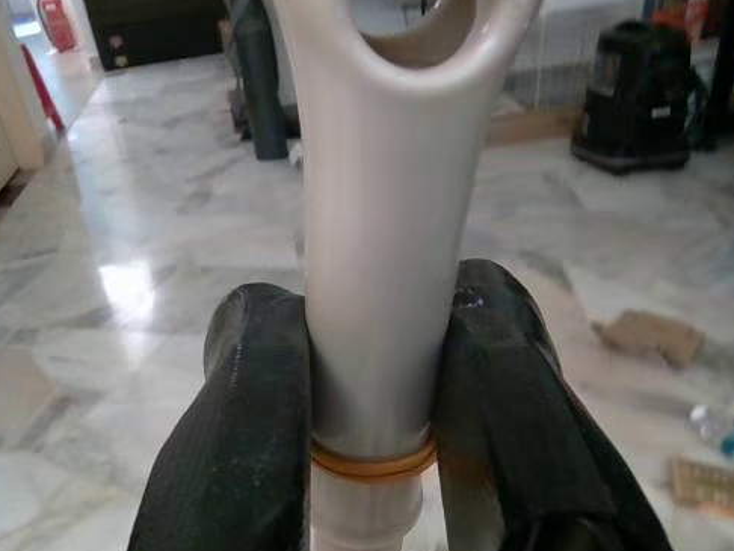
So how far away from us is the spot at pixel (364, 236) in this picture, in inches?
2.9 inches
So how far away from us is the spot at pixel (666, 372) in this picture, in inches?
46.4 inches
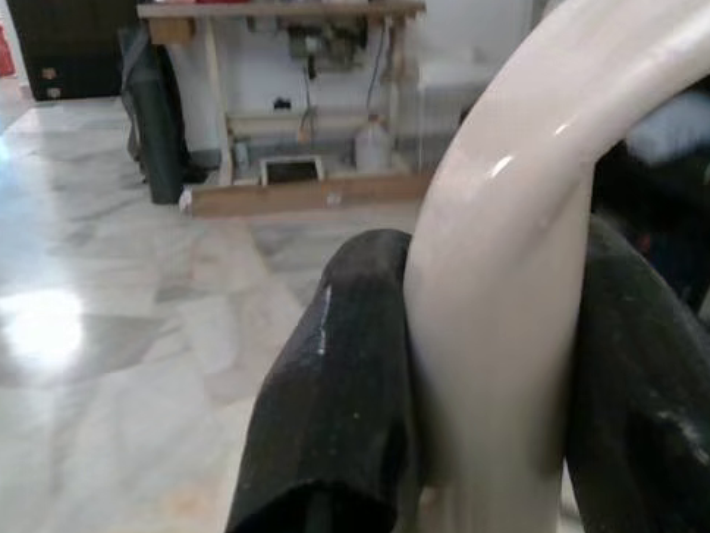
So how far away from us is the spot at pixel (401, 351) in this picture, in inches?
2.8 inches
So how far away from us is the spot at pixel (540, 389) in this picture, in inches?
2.7 inches
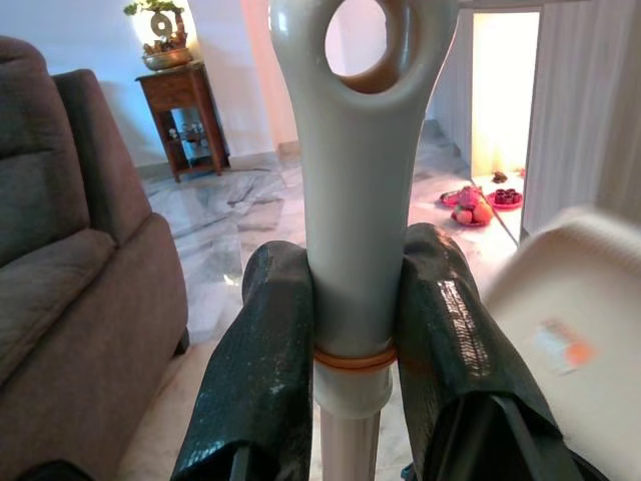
So how far away from us is the grey handle at (353, 200) in this picture, in inches?
2.8 inches
So how far away from us is the spot at pixel (122, 373) in this picture, in inches?
33.5 inches
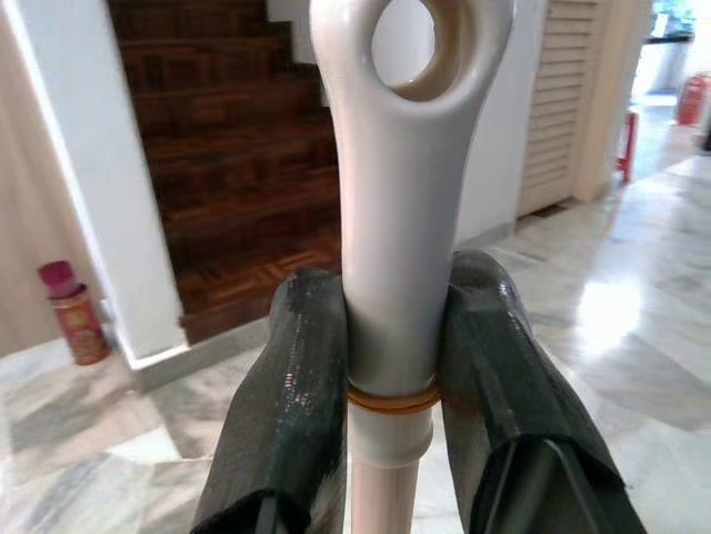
So how far away from us is the spot at pixel (30, 55) in this picture, in inches?
33.3 inches
So how far away from us is the broom handle at (404, 166) in this picture, in inches?
2.7 inches
